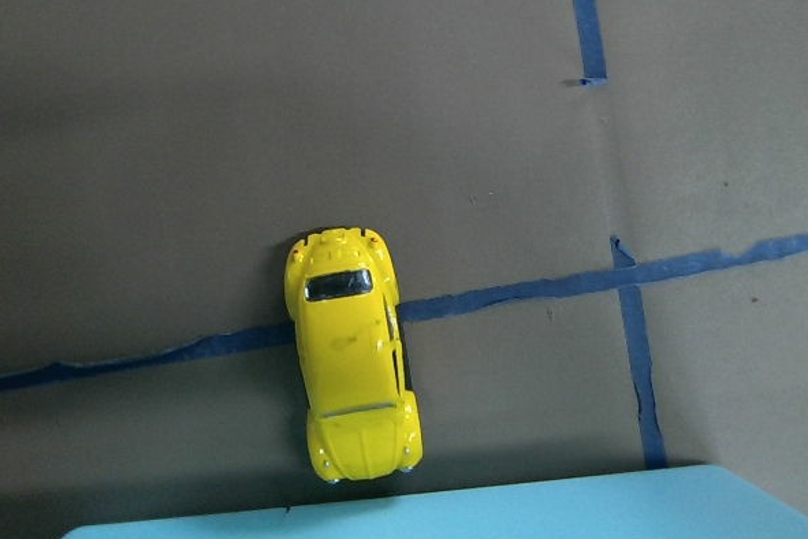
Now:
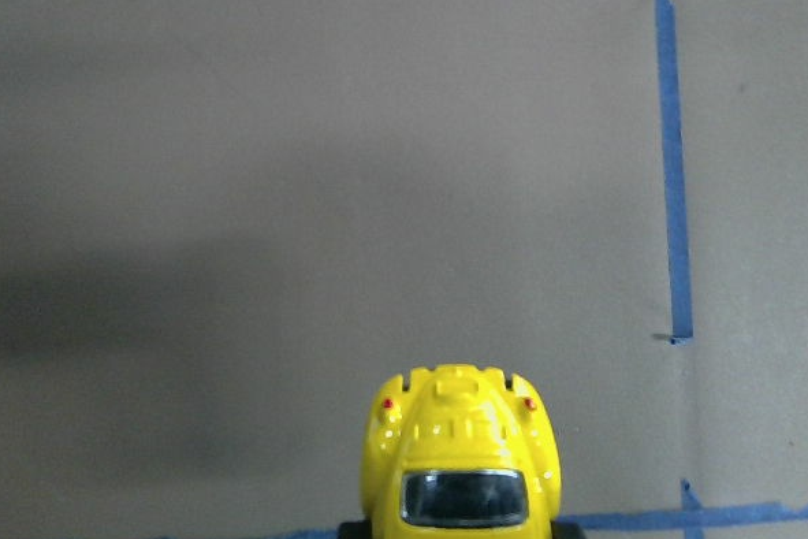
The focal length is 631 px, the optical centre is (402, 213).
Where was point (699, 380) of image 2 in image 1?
[618, 127]
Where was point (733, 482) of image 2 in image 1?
[666, 232]
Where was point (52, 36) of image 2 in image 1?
out of view
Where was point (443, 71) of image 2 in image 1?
out of view
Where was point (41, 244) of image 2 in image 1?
out of view
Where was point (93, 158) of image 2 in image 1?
out of view
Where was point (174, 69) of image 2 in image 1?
out of view
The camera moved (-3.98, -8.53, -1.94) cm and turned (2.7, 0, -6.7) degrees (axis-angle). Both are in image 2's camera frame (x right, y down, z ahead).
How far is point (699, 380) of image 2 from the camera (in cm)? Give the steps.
Match in image 1: (618, 127)
Lens distortion: small
Corrected for the turn = (618, 127) rotated by (-2.7, 0, 6.7) degrees = (624, 183)
Shift in y = 183 - 380 = -197 px
Pixels from centre = 183 - 213 = -30 px
Depth = (focal length * move down - pixels from centre * move ahead) / shift = (631 * (-8.53) - (-30) * (-1.94)) / (-197) = (-5382.43 - 58.2) / (-197) = -5440.63 / (-197) = 27.6 cm
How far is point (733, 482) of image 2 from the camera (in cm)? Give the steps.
Match in image 1: (666, 232)
Lens distortion: small
Corrected for the turn = (666, 232) rotated by (-2.7, 0, 6.7) degrees = (661, 293)
Shift in y = 293 - 482 = -189 px
Pixels from centre = 293 - 213 = 80 px
Depth = (focal length * move down - pixels from centre * move ahead) / shift = (631 * (-8.53) - 80 * (-1.94)) / (-189) = (-5382.43 - (-155.2)) / (-189) = -5227.23 / (-189) = 27.7 cm
